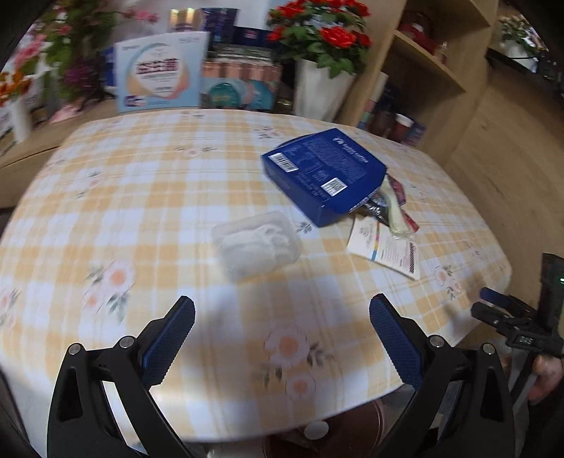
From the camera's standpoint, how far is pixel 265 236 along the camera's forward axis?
236mm

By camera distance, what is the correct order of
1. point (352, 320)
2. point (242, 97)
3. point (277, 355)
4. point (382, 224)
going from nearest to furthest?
point (277, 355)
point (352, 320)
point (382, 224)
point (242, 97)

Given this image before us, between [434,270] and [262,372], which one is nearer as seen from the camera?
[262,372]

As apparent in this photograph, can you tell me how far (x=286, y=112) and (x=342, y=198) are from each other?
0.471 metres

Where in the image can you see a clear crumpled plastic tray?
[256,244]

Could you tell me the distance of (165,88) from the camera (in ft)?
1.441

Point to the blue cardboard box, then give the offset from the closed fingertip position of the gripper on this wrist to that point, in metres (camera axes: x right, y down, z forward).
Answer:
[323, 173], offset (0.055, -0.113, 0.136)

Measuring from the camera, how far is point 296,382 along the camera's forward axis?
0.485 ft

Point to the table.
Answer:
(148, 197)

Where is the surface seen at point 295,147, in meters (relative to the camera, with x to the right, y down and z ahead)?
(0.021, -0.120, 0.284)

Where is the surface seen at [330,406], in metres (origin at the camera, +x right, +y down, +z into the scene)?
(0.044, 0.152, 0.143)

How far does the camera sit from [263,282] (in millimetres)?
201

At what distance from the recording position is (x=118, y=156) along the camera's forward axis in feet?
0.885

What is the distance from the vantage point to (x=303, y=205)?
25.8 cm

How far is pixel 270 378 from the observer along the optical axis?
14.6 cm

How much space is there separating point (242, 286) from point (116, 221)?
0.552 feet

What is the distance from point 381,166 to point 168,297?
0.314m

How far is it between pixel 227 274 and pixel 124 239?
123 mm

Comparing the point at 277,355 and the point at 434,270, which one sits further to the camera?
the point at 434,270

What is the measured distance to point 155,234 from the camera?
0.203 metres
